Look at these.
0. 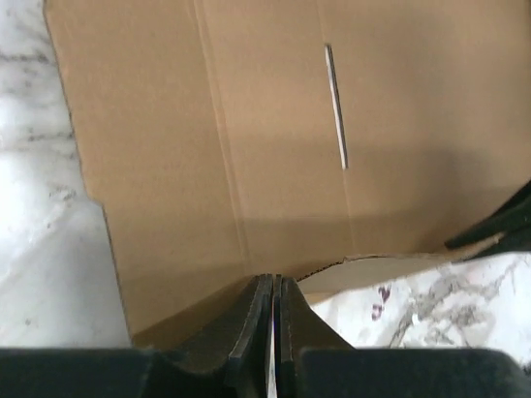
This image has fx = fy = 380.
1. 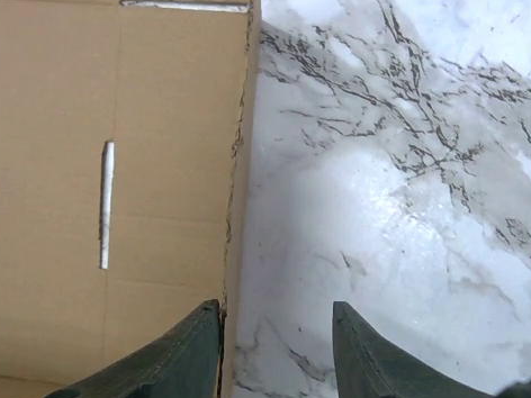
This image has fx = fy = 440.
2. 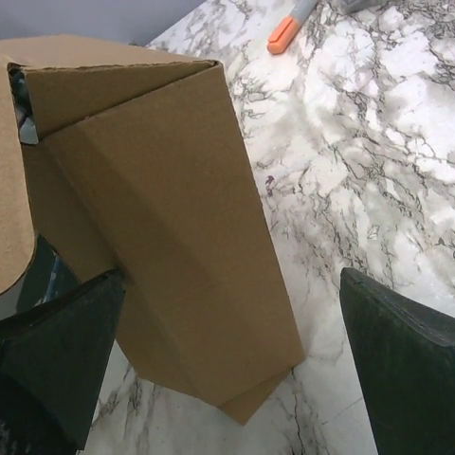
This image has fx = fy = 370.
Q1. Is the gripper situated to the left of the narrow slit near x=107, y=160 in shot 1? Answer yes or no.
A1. No

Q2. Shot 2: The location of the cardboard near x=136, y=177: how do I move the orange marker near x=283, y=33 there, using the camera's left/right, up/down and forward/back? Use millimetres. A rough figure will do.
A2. 86 to the left / 212 down / 301 back

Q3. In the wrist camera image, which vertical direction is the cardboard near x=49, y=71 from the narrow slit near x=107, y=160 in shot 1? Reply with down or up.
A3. up

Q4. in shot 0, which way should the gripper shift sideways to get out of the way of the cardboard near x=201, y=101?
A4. right

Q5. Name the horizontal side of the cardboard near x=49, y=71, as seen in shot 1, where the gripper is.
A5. right

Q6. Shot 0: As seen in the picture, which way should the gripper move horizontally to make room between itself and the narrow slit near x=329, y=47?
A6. left

